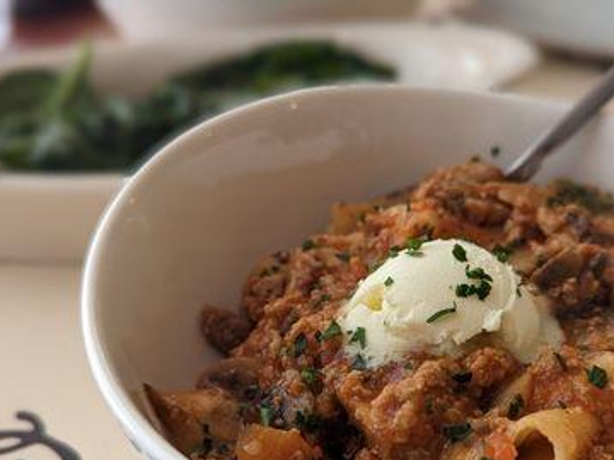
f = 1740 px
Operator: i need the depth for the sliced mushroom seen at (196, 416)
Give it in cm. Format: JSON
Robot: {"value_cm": 39.2}
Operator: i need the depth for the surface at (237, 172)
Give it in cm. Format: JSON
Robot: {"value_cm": 45.3}
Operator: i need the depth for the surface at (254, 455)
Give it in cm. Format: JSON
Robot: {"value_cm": 37.3}
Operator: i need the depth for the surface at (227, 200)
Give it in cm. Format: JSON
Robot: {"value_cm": 45.3}
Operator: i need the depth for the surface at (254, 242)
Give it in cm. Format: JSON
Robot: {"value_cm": 46.3}
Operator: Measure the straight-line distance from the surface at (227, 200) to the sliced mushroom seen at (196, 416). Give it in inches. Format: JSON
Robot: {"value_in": 3.2}
